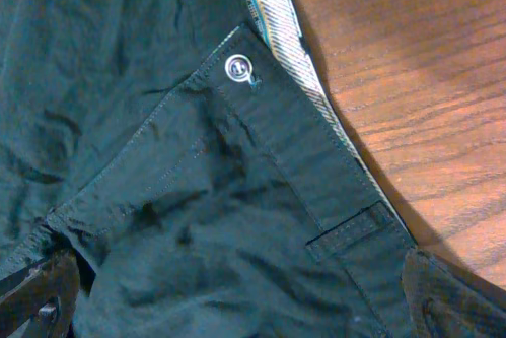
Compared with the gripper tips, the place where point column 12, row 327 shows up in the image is lower.
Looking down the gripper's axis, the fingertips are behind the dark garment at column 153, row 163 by 14 cm.
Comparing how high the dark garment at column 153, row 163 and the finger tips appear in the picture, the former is higher.
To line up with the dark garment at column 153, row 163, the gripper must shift left.
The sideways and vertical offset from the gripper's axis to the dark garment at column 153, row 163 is 6 cm to the left and 3 cm down.
